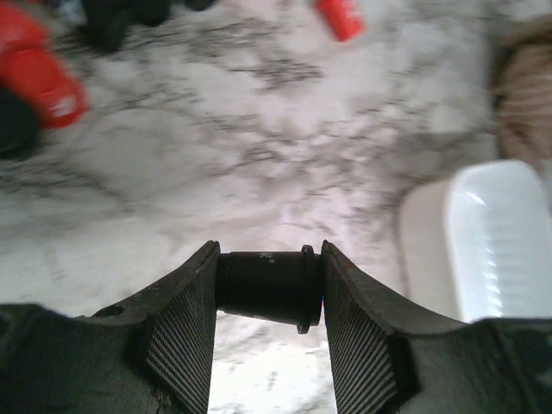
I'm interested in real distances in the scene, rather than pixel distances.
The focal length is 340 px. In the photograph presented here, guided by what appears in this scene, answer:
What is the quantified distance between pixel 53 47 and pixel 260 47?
147 millimetres

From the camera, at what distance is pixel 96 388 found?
0.051 metres

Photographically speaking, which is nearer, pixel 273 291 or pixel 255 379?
pixel 273 291

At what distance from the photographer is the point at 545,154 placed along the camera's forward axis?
41.7 centimetres

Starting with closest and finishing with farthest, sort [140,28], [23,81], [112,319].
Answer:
[112,319], [23,81], [140,28]

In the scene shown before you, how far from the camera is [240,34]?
27.0cm

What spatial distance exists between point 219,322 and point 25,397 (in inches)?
8.46

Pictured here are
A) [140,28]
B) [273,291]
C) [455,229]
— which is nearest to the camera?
[273,291]

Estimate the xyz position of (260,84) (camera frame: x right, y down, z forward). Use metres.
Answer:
(-0.012, -0.101, 0.274)

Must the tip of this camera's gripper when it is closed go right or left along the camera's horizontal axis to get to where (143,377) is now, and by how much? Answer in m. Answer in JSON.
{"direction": "left", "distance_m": 0.018}

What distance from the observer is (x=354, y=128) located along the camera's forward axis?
0.316 meters

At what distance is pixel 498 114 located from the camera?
1.375 ft

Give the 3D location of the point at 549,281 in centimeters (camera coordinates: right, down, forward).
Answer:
(28.3, 7.6, 34.5)

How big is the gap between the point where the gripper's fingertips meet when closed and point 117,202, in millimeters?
121

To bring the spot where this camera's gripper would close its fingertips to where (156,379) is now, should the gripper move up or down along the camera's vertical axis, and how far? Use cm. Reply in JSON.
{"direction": "down", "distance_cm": 1.7}

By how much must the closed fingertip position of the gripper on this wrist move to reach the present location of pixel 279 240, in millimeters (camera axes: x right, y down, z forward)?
(9, 8, 121)

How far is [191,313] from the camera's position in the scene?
0.091m

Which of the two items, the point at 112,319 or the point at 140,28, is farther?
the point at 140,28

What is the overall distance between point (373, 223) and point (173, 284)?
0.830ft

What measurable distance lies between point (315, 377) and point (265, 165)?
0.178 meters

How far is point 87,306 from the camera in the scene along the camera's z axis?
20.6 centimetres

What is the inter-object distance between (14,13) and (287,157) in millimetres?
189

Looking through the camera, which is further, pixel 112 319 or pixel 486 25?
pixel 486 25

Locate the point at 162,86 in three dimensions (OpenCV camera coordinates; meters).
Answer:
(-0.080, -0.086, 0.238)

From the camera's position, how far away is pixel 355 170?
0.313 metres

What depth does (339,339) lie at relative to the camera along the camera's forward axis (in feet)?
0.338

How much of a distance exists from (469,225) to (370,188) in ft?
0.492
